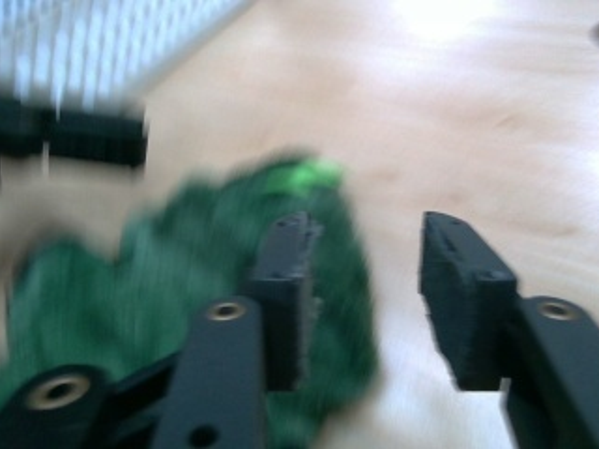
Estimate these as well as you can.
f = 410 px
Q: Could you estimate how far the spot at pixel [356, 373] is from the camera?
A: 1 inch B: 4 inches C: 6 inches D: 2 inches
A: C
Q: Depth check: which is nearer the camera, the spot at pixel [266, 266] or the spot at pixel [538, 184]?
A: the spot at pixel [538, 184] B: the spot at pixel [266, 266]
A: B
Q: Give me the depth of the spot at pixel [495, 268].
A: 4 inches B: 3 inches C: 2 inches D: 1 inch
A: B
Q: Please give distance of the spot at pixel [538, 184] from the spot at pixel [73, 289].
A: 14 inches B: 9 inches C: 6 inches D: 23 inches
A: B
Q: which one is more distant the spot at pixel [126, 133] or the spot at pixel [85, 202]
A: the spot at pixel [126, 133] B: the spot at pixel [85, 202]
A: B
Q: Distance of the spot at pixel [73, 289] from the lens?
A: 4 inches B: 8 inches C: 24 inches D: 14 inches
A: B
